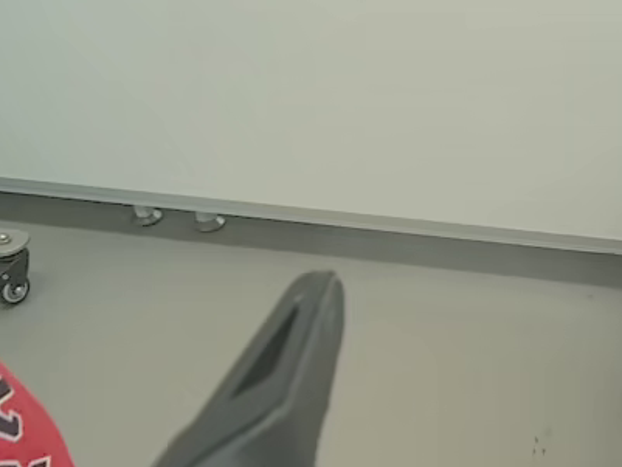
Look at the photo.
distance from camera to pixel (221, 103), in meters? Pixel (221, 103) sits about 0.878 meters away.
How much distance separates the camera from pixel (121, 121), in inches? Its depth is about 36.8 inches.
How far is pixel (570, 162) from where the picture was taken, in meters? The camera is 0.776 meters from pixel (570, 162).
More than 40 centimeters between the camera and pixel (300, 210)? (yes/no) Yes.
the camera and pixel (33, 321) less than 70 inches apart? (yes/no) Yes.
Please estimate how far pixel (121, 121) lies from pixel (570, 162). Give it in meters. About 0.515 meters apart.
